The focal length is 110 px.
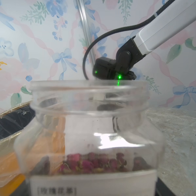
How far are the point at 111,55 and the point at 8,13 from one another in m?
0.578

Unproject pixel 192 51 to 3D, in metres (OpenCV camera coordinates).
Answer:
(0.421, -0.196, 0.519)

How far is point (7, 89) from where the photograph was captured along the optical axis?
0.476 meters

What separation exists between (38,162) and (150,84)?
0.703m

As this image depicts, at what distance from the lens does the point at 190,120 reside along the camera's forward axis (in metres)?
0.493

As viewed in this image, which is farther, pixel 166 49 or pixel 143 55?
pixel 166 49

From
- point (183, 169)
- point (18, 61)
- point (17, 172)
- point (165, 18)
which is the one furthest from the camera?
point (18, 61)

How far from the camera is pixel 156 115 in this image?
57.6cm

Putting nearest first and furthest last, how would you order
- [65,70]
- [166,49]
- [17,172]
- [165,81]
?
1. [17,172]
2. [166,49]
3. [165,81]
4. [65,70]

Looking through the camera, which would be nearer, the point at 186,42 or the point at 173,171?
the point at 173,171

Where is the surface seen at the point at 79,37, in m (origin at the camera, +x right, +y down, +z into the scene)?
(-0.132, -0.396, 0.769)

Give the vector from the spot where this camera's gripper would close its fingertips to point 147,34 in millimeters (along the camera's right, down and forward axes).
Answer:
(126, -196, 183)

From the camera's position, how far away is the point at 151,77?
0.669 m

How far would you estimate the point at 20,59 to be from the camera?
513 mm

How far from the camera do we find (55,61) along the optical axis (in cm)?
64.4

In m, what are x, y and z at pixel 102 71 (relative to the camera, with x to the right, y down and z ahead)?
(0.013, -0.082, 0.363)

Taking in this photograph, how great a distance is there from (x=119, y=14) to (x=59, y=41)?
14.96 inches

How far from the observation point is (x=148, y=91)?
69.3 cm

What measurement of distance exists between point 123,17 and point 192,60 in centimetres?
40.6

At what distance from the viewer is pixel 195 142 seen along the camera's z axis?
0.398 m

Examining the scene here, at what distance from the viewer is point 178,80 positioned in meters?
0.596

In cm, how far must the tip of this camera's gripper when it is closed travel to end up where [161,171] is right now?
34.7

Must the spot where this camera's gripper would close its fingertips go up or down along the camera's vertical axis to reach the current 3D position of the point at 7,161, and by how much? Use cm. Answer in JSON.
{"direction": "down", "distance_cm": 5.3}

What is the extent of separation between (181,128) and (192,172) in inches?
7.20

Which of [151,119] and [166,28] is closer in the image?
[166,28]

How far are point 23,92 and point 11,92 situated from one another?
0.049 meters

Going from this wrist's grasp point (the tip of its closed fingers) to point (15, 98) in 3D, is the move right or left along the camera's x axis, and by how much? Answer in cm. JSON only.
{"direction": "left", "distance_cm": 38.9}
